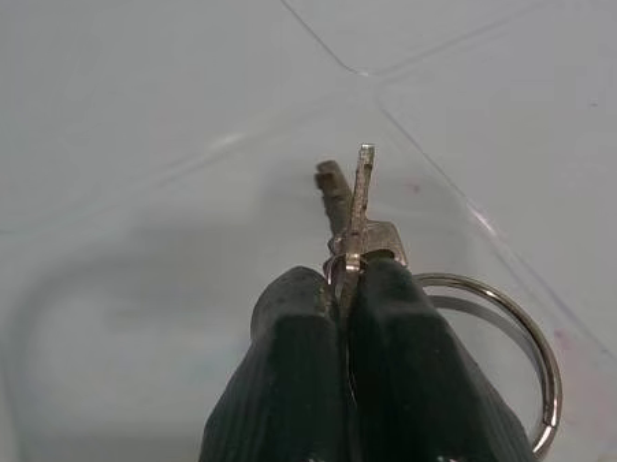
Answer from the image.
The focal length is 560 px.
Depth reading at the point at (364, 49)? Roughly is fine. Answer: 0.18 metres.
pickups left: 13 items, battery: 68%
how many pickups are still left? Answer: 13 items
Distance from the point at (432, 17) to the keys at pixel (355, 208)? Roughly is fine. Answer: 0.10 metres.
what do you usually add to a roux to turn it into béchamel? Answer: milk
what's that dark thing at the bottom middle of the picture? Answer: it's the pair of dark gripper fingers.
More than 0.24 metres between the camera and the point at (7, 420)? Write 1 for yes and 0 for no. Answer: 0
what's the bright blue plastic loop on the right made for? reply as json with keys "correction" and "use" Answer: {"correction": "the loop on the right is silvery metal, not bright blue plastic", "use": "holding keys together"}
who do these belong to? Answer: can't tell from a photo
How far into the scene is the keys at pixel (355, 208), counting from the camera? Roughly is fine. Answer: 0.13 metres.
